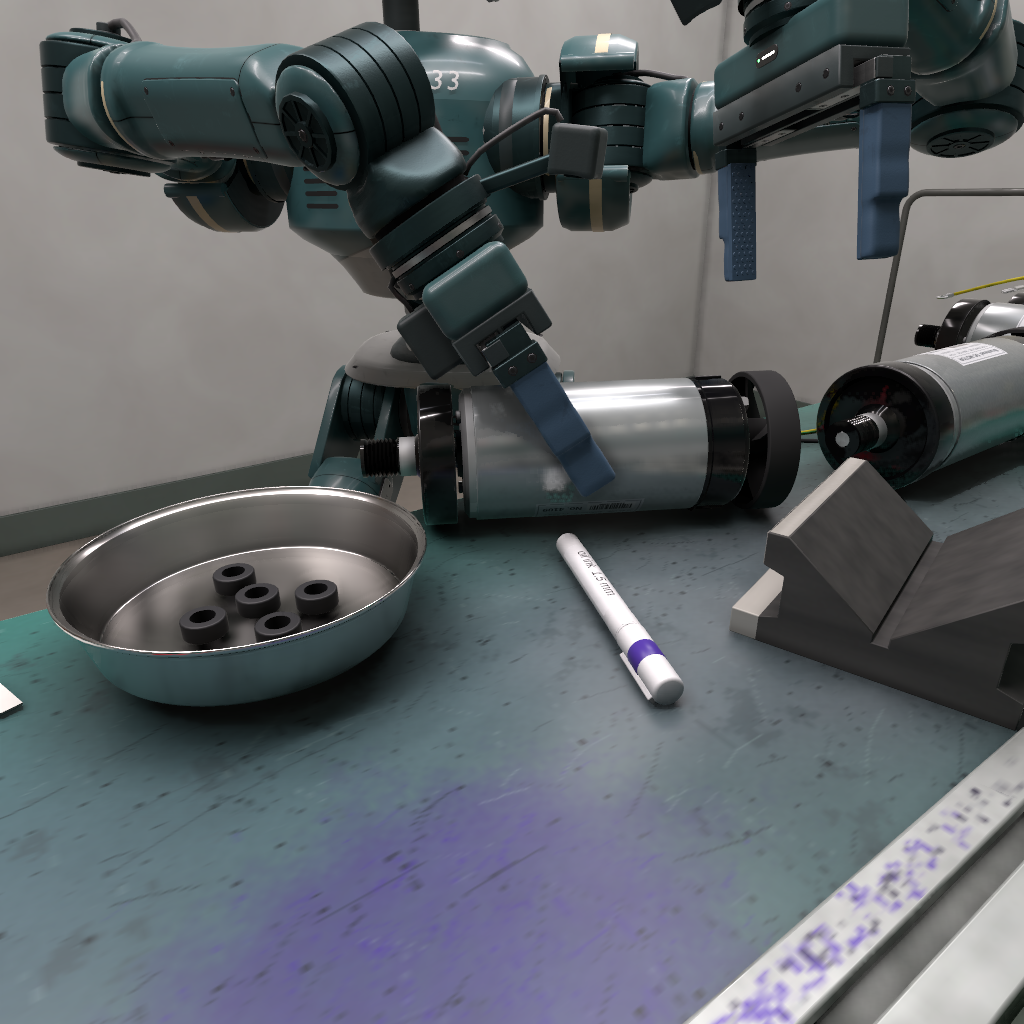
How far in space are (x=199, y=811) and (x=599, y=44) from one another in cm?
71.7

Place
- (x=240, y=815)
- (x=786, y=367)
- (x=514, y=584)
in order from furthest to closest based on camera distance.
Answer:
(x=786, y=367) → (x=514, y=584) → (x=240, y=815)

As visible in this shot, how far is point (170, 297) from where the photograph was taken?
2172 mm

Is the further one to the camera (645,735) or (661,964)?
(645,735)

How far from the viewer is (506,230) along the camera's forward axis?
30.46 inches

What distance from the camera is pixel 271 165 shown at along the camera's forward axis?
0.772 m

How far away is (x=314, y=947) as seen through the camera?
0.624 ft

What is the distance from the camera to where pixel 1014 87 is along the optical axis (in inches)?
22.30

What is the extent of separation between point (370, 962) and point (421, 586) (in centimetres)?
19.5

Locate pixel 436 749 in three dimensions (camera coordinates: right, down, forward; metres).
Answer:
(-0.027, 0.084, 0.258)

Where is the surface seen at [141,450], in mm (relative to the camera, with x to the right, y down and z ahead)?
(-1153, -191, 2263)

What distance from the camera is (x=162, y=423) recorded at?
2.273m

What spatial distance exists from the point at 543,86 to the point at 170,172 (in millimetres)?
387

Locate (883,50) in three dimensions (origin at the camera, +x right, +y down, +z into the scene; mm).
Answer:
(192, -239, 376)

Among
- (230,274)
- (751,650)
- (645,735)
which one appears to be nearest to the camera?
(645,735)

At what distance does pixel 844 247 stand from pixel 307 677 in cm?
311.8

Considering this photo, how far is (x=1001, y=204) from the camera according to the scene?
2.381 metres

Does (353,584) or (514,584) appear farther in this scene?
(514,584)

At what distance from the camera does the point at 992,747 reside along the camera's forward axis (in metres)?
0.256

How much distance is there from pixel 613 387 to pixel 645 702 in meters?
0.195

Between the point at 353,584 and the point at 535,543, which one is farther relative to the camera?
the point at 535,543

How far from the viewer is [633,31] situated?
2789 mm

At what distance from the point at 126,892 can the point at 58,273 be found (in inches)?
88.64
